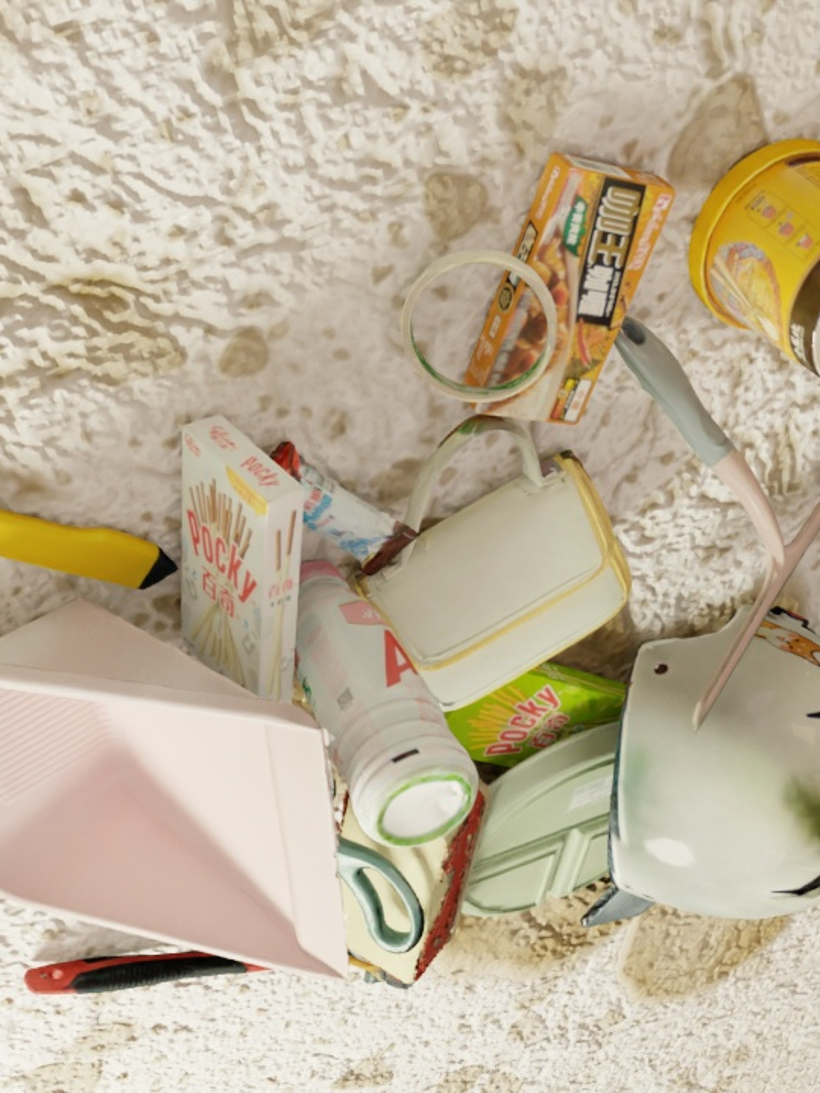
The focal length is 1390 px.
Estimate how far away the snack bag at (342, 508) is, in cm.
80.6
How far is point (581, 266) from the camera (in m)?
0.780
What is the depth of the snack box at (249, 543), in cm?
77.8
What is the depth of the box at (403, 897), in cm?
98.1
